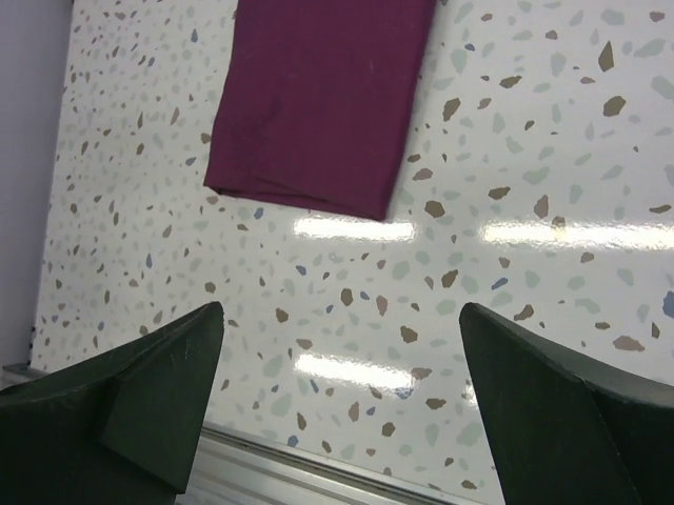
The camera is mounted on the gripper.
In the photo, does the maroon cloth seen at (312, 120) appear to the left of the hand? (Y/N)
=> Y
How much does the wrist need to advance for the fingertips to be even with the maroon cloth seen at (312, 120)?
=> Estimated 32.6 cm.
